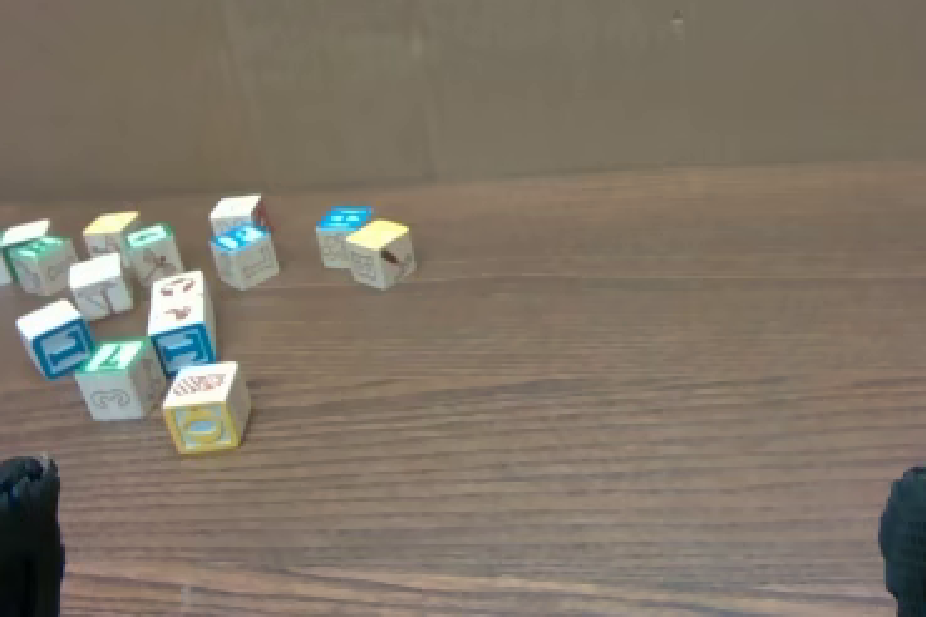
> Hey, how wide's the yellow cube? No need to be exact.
39 millimeters
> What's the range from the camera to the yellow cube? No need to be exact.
379 millimeters
